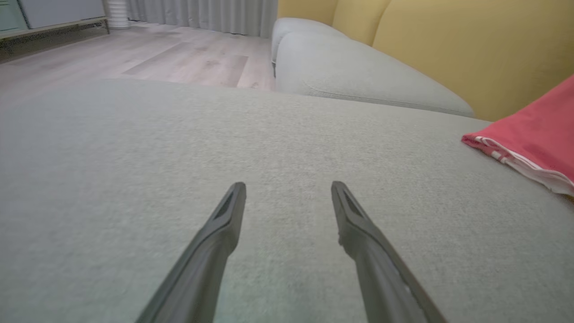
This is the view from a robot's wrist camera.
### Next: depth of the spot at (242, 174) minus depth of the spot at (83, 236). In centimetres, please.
5.7 centimetres

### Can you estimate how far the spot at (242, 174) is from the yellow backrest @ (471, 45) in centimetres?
96.3 centimetres

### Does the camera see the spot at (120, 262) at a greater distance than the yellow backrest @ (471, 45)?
No

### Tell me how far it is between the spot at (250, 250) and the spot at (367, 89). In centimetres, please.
56.7 centimetres

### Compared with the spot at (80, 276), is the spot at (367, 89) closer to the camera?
No

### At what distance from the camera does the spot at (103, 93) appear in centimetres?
29.2 centimetres

